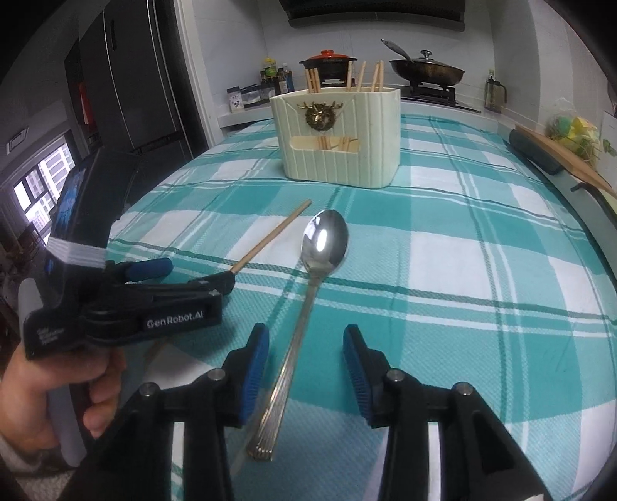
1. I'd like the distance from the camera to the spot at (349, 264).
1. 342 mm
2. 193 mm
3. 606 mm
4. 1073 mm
2
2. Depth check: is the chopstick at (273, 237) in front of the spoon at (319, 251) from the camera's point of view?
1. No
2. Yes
1
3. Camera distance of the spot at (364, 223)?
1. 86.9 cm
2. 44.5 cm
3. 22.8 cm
3
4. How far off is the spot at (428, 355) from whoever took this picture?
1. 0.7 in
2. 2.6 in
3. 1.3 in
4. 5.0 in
4
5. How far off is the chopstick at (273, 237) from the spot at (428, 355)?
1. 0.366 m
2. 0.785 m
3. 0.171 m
3
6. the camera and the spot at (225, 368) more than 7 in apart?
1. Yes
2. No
2
